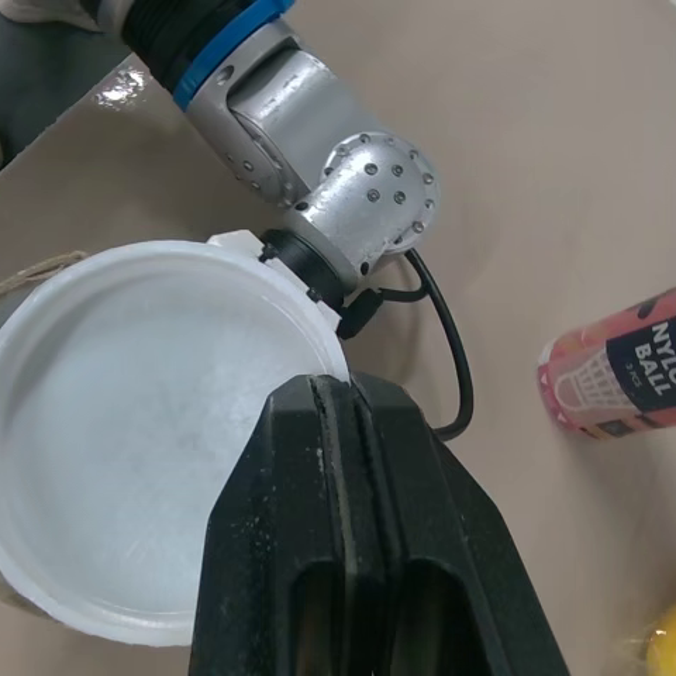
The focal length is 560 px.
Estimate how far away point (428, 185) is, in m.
0.234
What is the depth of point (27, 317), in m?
0.094
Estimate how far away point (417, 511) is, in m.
0.060
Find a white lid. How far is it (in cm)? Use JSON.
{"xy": [119, 393], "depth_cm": 10.6}
